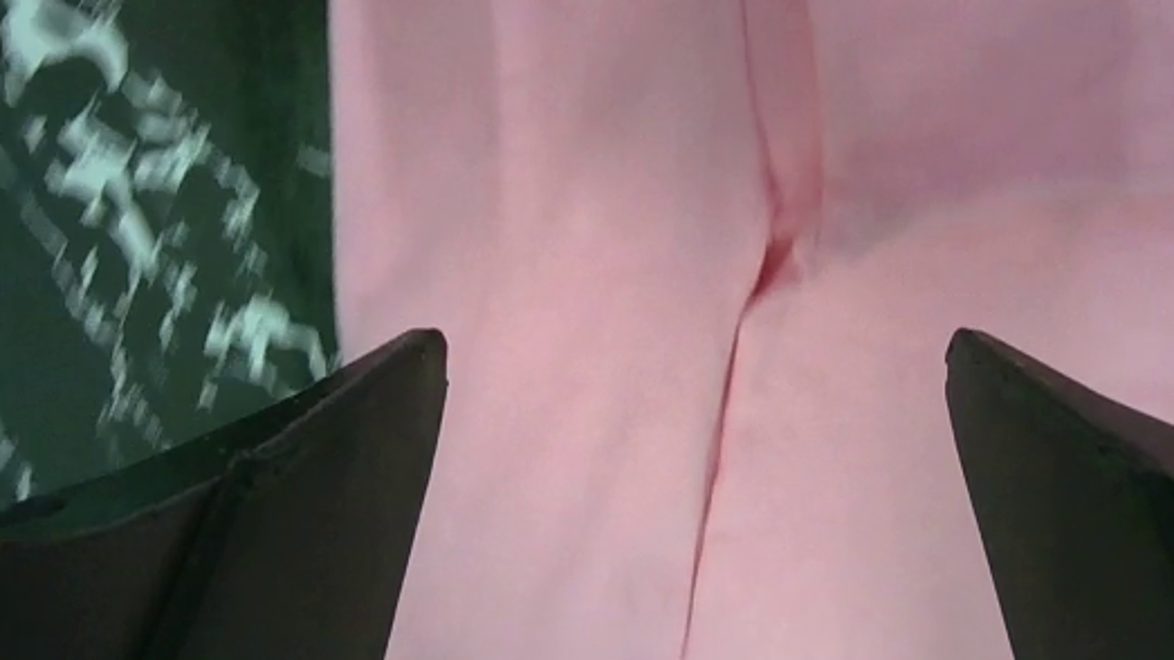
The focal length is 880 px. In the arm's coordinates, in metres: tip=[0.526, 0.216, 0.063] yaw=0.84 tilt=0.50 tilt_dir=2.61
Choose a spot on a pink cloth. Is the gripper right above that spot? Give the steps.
Pink cloth: pixel (806, 32)
Where the gripper would land: (718, 239)
Gap right in the picture ≈ 0.017 m
Gap up in the picture ≈ 0.045 m
Picture right, in the arm's axes = (cos(yaw), sin(yaw)) = (cos(0.84), sin(0.84)) = (0.667, 0.745)
Picture up, in the arm's axes = (-sin(yaw), cos(yaw)) = (-0.745, 0.667)
Move = gap right * picture right + gap up * picture up = 0.017 * (0.667, 0.745) + 0.045 * (-0.745, 0.667) = (-0.022, 0.043) m
Goal = tip + move = (0.526, 0.216) + (-0.022, 0.043) = (0.504, 0.259) m
Distance to move = sqrt((-0.022)^2 + 0.043^2) = 0.048 m
Lined up (within 0.02 m)? 0.048 >= 0.02, so no
